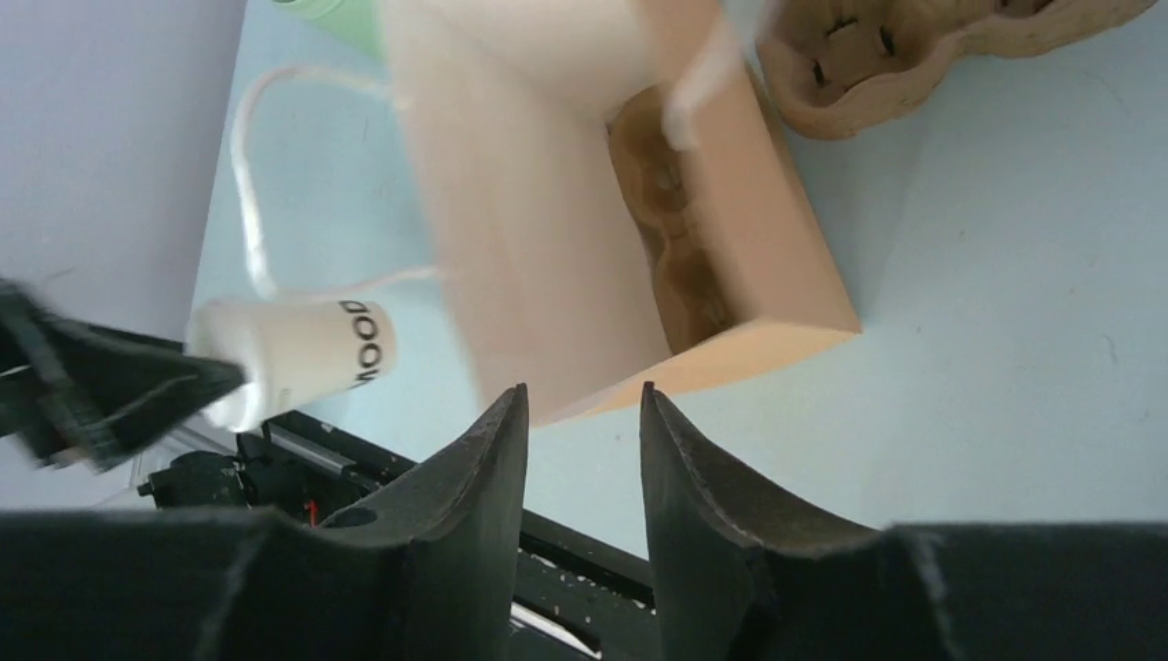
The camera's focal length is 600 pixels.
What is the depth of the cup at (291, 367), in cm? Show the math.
Physical size ≈ 6.9 cm
Endpoints: (291, 305), (291, 409)
Size in pixels = 409 - 305 = 104 px
Depth = focal length × physical size / size in pixels = 600 × 6.9 / 104 = 39.8 cm
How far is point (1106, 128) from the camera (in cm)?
35.7
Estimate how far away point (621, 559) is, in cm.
48.3
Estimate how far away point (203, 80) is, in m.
0.75
